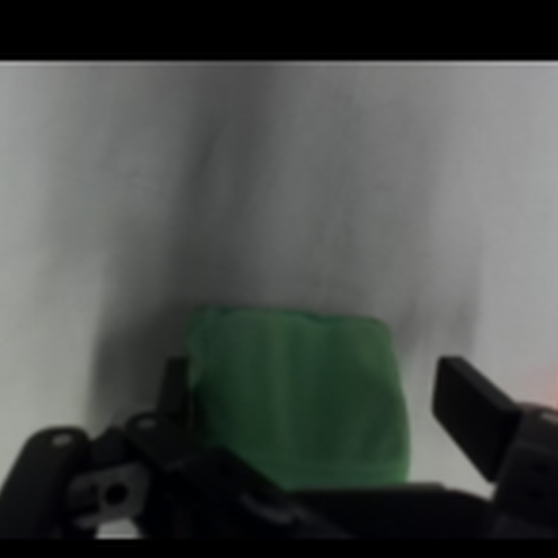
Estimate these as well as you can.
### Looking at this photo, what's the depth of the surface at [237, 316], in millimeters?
164

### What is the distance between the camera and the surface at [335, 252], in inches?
7.6

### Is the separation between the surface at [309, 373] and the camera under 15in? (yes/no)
yes

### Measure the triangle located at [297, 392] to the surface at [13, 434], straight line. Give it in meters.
0.109

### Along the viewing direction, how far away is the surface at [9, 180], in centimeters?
16.3

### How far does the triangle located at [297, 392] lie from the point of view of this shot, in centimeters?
15.2

